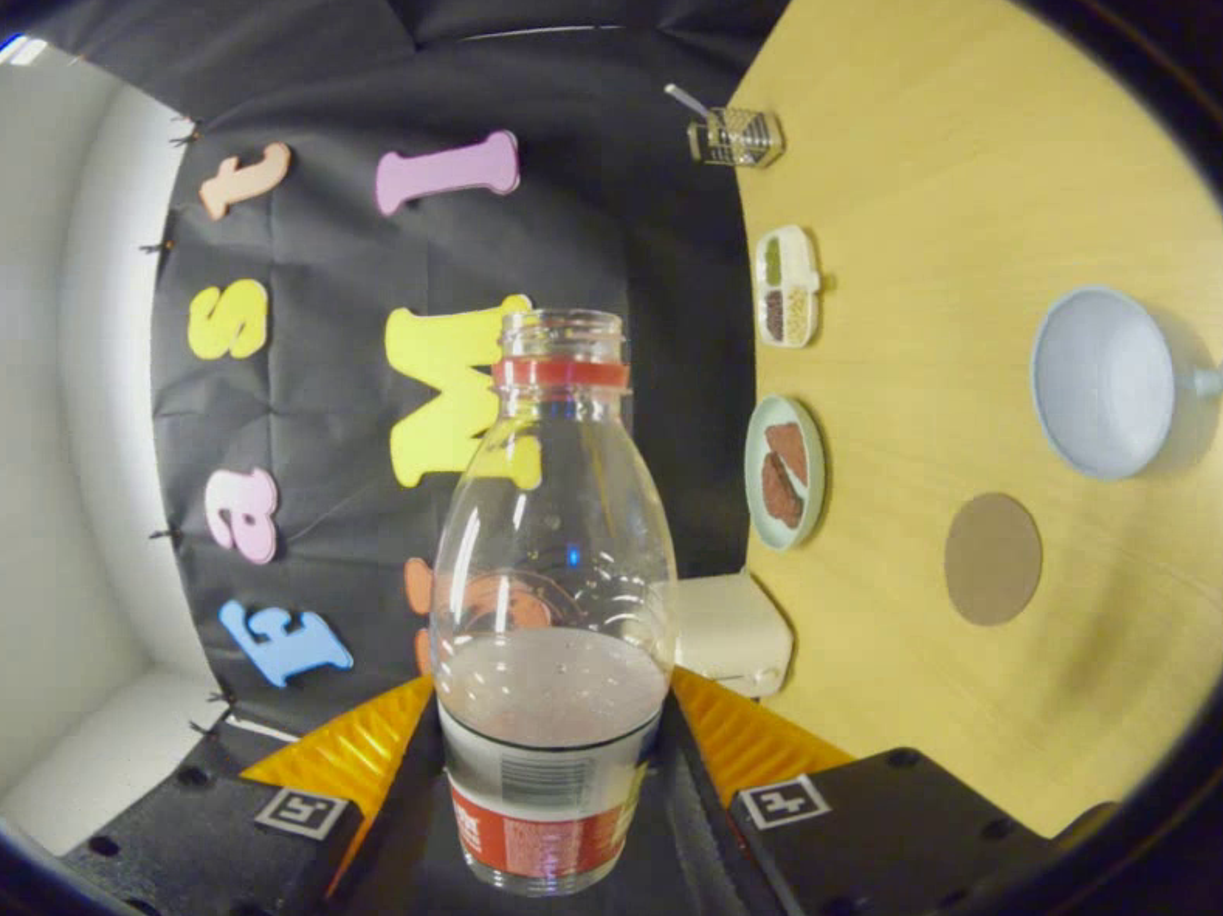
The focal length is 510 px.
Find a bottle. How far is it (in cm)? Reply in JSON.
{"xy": [558, 572], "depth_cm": 10.0}
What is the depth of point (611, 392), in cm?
11.0
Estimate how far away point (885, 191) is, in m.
0.32
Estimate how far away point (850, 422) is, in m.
0.47
